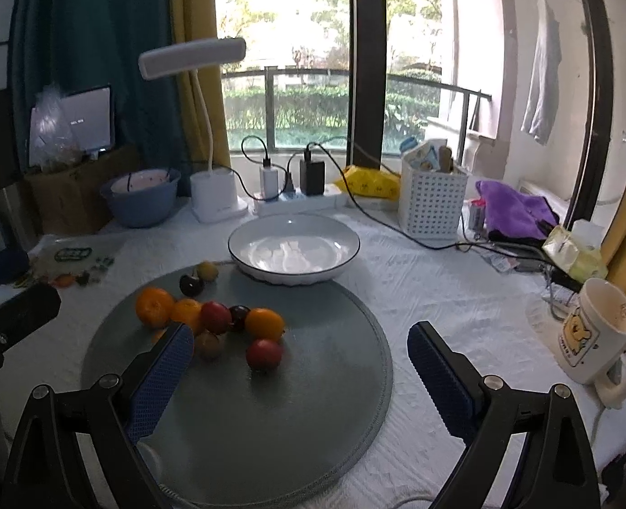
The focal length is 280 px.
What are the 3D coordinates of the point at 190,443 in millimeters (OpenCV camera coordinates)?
(-91, 146, 163)

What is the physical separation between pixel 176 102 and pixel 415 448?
63.3 cm

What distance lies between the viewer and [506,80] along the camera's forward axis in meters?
1.395

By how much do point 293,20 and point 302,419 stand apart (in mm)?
1807

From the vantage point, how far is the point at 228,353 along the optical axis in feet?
0.800

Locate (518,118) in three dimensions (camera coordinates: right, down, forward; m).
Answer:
(1.612, -1.025, 1.531)

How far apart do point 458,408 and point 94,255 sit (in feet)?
1.667

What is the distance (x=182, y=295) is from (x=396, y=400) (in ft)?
0.857

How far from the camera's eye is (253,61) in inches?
58.07

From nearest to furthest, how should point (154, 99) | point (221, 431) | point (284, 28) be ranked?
point (221, 431), point (154, 99), point (284, 28)

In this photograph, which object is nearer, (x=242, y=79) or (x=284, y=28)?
(x=284, y=28)

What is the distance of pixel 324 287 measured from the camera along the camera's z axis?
13.20 inches

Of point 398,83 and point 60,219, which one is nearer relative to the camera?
point 60,219

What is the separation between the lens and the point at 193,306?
10.08 inches

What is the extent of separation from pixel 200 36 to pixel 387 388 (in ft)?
1.892

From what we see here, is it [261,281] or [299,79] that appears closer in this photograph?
[261,281]

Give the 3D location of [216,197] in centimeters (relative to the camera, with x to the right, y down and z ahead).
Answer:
(-18.4, -10.9, 50.3)

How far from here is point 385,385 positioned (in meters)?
0.218

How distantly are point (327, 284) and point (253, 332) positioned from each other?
123 mm

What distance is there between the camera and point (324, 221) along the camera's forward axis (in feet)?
1.433

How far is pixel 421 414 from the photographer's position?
19.3cm

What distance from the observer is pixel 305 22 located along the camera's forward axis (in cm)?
122.1

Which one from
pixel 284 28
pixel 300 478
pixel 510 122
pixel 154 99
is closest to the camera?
pixel 300 478
